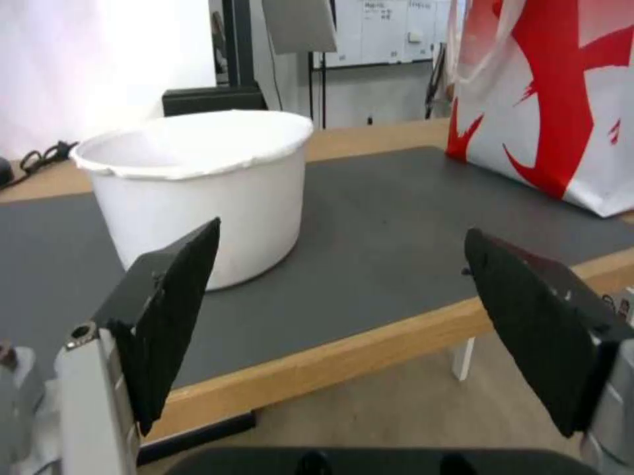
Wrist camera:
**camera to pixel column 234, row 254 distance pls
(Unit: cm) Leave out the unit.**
28.6

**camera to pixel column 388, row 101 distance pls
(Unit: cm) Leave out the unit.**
336.2

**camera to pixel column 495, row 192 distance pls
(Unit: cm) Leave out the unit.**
46.3

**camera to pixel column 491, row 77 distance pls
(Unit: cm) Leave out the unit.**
45.2

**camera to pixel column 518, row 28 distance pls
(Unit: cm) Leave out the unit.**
39.9

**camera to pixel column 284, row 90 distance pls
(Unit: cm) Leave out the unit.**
302.5

